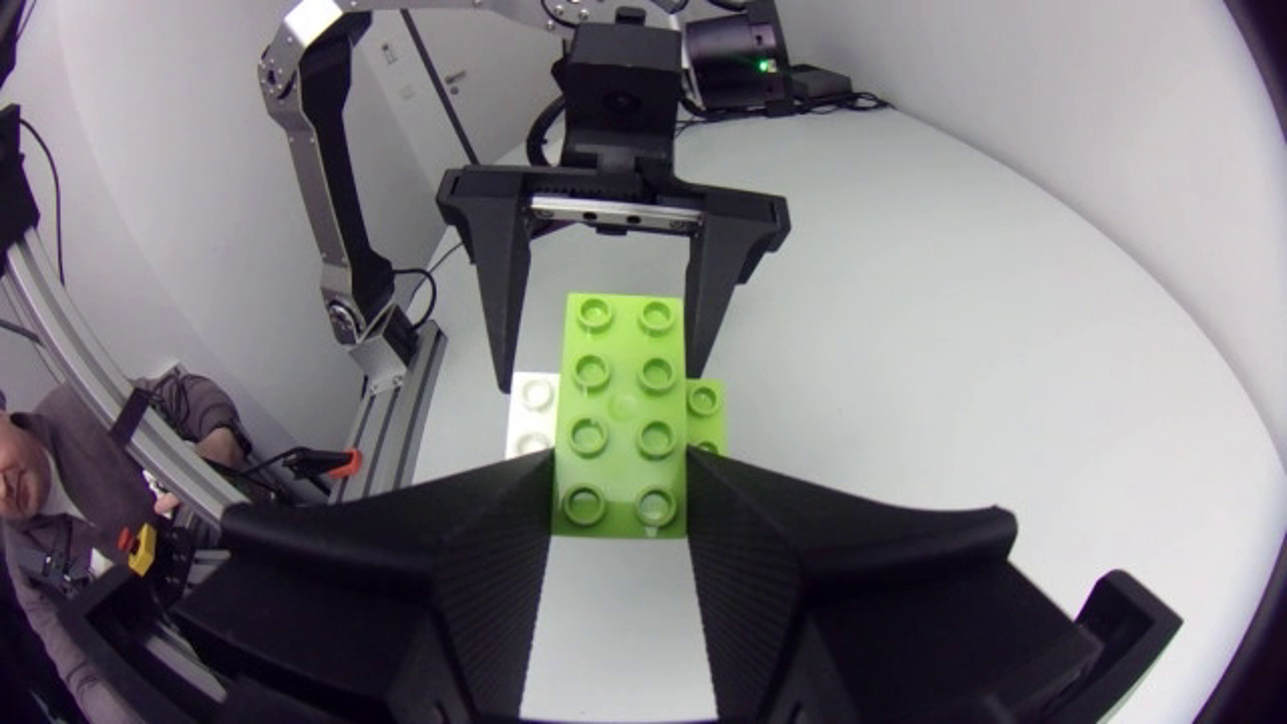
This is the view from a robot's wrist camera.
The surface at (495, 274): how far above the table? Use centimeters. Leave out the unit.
21.6
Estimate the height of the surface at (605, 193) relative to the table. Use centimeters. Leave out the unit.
21.8
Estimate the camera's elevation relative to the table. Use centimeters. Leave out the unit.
29.1
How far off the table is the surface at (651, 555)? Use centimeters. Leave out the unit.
0.0
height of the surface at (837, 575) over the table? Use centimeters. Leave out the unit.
24.6
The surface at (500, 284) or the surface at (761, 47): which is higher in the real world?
surface at (761, 47)
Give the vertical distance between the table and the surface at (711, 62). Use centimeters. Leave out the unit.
25.3
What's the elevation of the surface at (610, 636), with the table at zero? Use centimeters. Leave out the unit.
0.0
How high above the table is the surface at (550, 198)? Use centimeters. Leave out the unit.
22.4
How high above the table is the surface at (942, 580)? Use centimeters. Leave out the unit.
23.9
